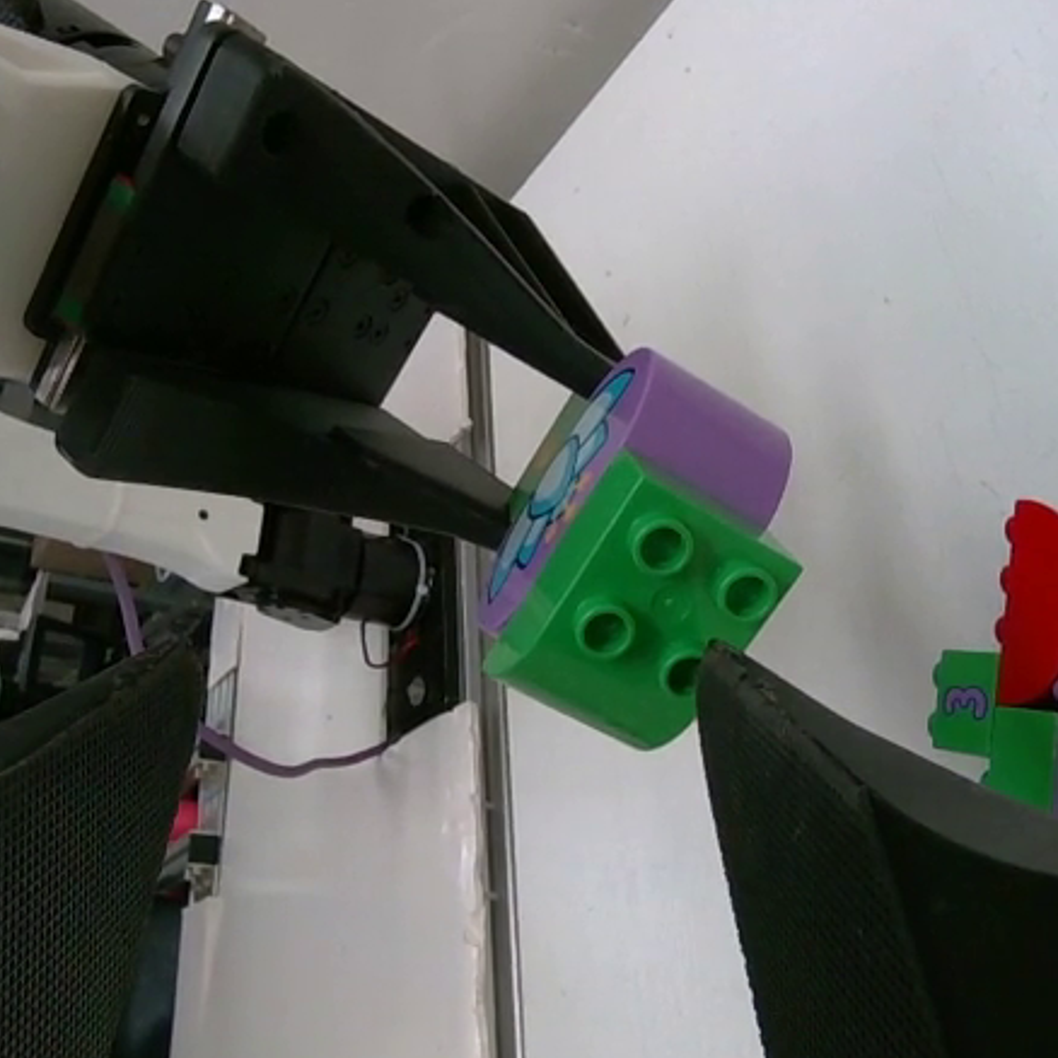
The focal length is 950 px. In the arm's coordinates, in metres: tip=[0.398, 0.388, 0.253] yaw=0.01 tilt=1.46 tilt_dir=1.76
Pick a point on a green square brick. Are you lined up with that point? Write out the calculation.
Green square brick: pixel (650, 576)
Where the gripper would land if it went straight down: (512, 668)
Gap right in the picture ≈ 0.023 m
Gap up in the picture ≈ 0.010 m
Picture right, in the arm's axes = (cos(yaw), sin(yaw)) = (cos(0.01), sin(0.01)) = (1.000, 0.010)
Picture up, in the arm's axes = (-sin(yaw), cos(yaw)) = (-0.010, 1.000)
Move = gap right * picture right + gap up * picture up = 0.023 * (1.000, 0.010) + 0.010 * (-0.010, 1.000) = (0.023, 0.010) m
Goal = tip + move = (0.398, 0.388) + (0.023, 0.010) = (0.421, 0.398) m
Length of the move = sqrt(0.023^2 + 0.010^2) = 0.025 m
Lined up (within 0.02 m)? 0.025 >= 0.02, so no
